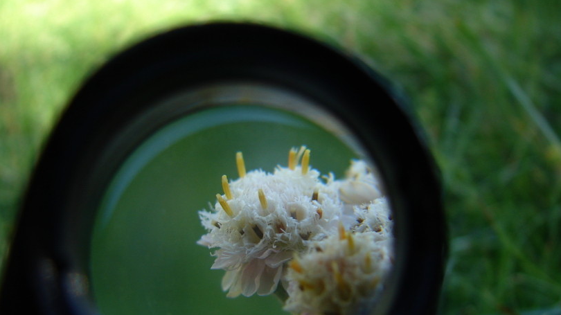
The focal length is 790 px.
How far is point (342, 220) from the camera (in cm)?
5.6
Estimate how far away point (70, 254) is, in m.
0.051
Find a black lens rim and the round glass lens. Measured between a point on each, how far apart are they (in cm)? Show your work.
Black lens rim: pixel (192, 70), depth ≈ 5.1 cm
Round glass lens: pixel (242, 250), depth ≈ 5.7 cm
Difference across the image ≈ 1.2 cm
Depth difference = 5.7 - 5.1 = 0.6 cm
Straight-line distance = √(difference across the image² + depth difference²) = √(1.2² + 0.6²) = 1.3 cm
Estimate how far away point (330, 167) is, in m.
0.060
